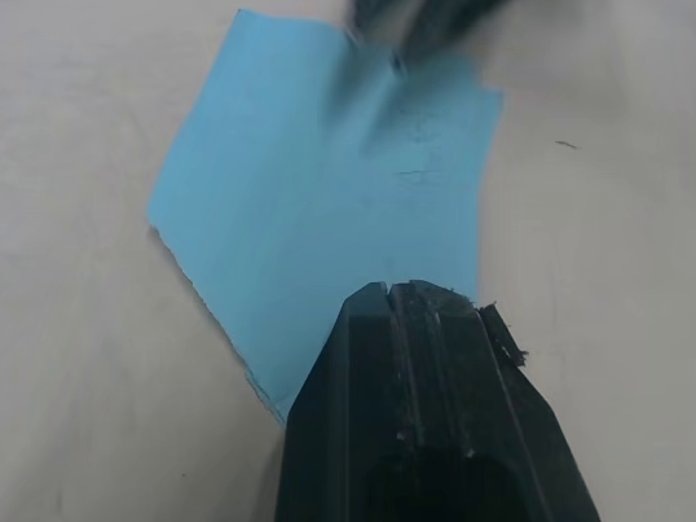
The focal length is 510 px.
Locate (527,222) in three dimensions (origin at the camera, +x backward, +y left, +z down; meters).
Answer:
(-0.116, -0.041, -0.009)

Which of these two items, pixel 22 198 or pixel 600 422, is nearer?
pixel 600 422

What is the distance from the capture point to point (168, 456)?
88 millimetres

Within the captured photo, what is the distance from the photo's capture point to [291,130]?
0.405 ft

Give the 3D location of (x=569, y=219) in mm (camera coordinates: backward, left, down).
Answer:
(-118, -52, -10)

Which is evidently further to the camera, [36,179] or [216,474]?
[36,179]

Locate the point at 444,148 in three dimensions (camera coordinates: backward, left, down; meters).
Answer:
(-0.123, -0.023, -0.027)

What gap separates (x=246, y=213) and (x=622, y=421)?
8.5cm

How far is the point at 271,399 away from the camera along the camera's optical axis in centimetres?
9.0

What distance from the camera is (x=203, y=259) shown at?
0.106 metres

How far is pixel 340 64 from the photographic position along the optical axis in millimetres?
132

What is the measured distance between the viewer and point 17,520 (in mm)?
83

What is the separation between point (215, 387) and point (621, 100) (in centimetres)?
13.6

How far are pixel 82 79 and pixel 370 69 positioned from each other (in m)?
0.086

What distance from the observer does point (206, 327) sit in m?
0.098

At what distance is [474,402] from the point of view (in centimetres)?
6.0

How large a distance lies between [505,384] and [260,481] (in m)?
0.045

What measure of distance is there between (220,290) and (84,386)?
0.098 ft

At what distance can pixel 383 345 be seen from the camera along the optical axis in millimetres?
67

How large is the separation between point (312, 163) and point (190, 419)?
0.061 meters
